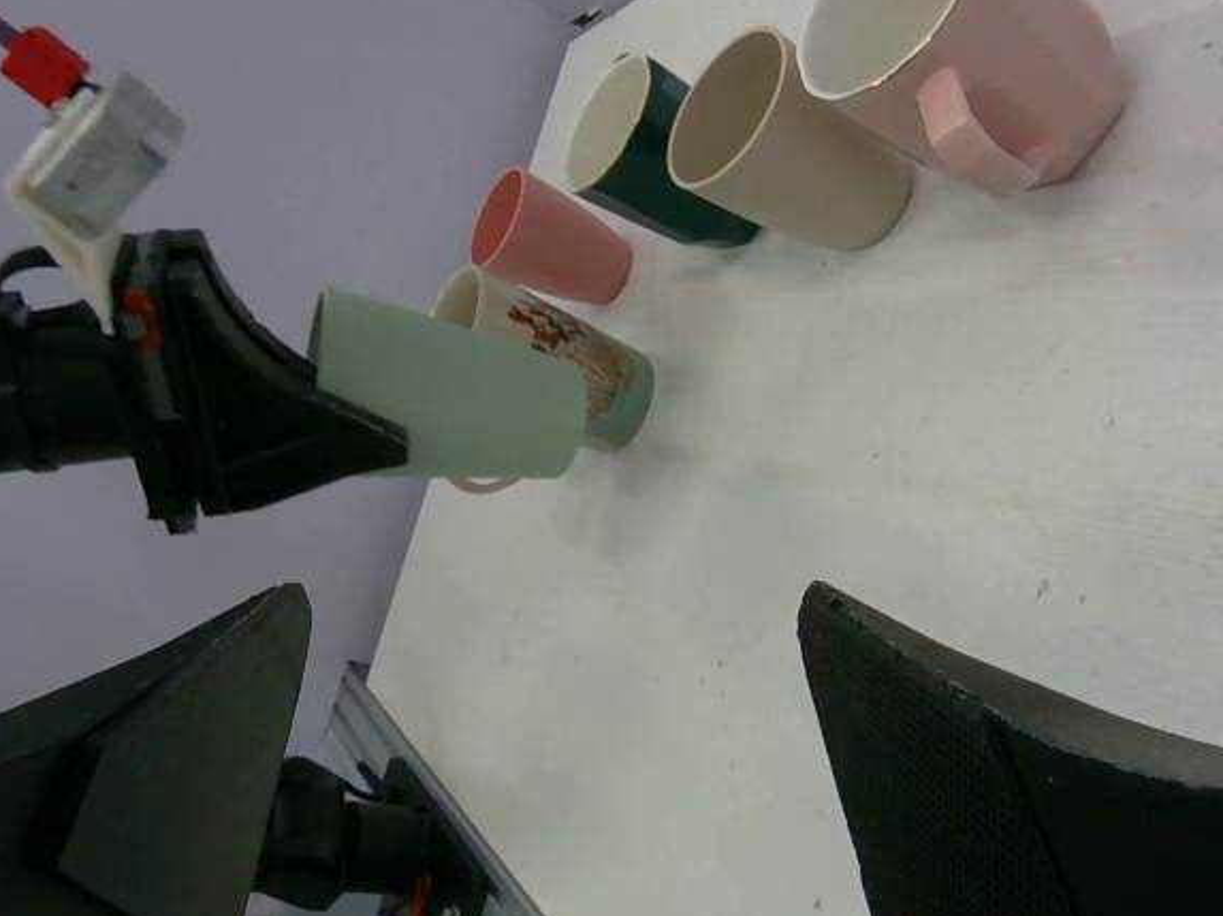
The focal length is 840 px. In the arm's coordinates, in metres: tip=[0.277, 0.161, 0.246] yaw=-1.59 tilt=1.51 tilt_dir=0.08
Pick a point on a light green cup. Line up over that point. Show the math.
Light green cup: pixel (489, 408)
Going straight down, the gripper lands at: (1184, 765)
Error right in the image ≈ -0.152 m
Error up in the image ≈ 0.167 m
Image right, in the arm's axes = (cos(yaw), sin(yaw)) = (cos(-1.59), sin(-1.59)) = (-0.019, -1.000)
Image up, in the arm's axes = (-sin(yaw), cos(yaw)) = (1.000, -0.019)
Move = error right · image right + error up · image up = -0.152 · (-0.019, -1.000) + 0.167 · (1.000, -0.019) = (0.170, 0.149) m
Target = tip + move = (0.277, 0.161) + (0.170, 0.149) = (0.447, 0.310) m
Length of the move = √(0.170² + 0.149²) = 0.226 m
Already lined up (within 0.02 m)? 0.226 ≥ 0.02, so no
